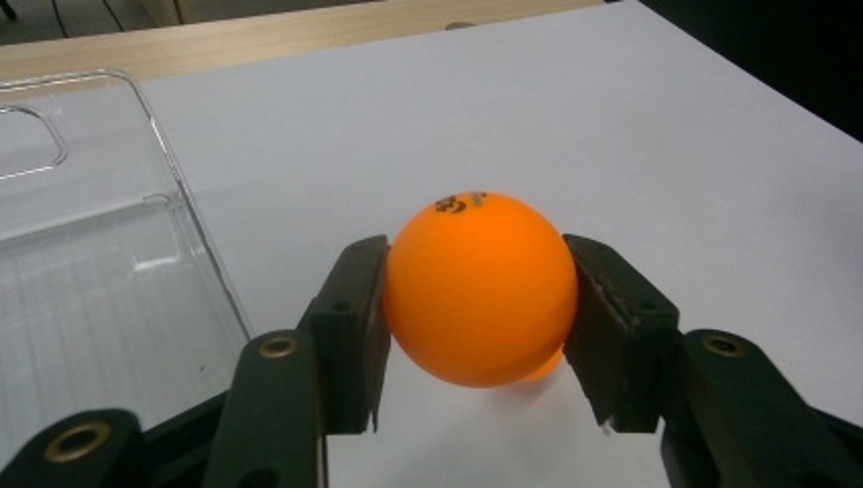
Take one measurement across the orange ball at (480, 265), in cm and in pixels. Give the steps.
True size ≈ 3.3 cm
Edge pixels: (480, 194), (480, 385)
Size in pixels = 385 - 194 = 191 px
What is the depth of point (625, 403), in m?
0.070
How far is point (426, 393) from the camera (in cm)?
20.7
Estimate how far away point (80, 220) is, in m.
0.227
